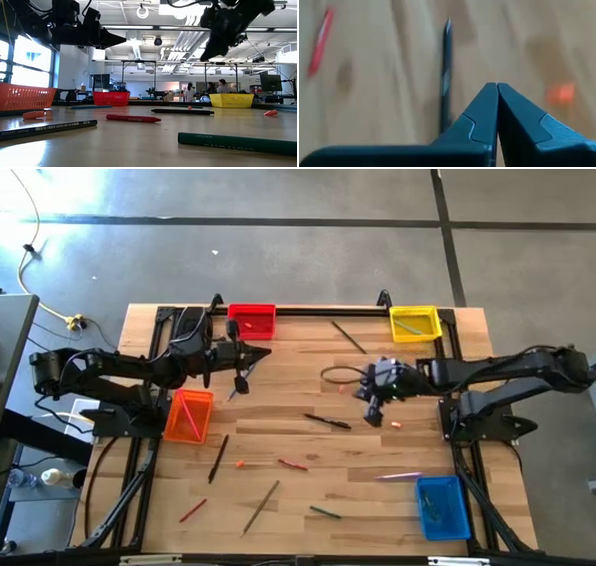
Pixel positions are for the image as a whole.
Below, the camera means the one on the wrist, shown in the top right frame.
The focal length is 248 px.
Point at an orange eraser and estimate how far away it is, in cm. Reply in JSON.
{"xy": [561, 94], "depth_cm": 23.7}
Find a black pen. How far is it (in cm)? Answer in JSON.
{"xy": [446, 69], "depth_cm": 25.4}
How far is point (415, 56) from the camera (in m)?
0.27
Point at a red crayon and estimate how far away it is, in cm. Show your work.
Pixel: (320, 40)
Edges: (312, 75), (330, 8)
Apparent size = √((330 - 312)² + (75 - 8)²) = 69 px
Real size ≈ 8.3 cm
Distance from the camera = focal length × real size / apparent size = 248 × 8.3 / 69 = 29.8 cm
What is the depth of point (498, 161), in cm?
21.8
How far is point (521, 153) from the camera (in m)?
0.07
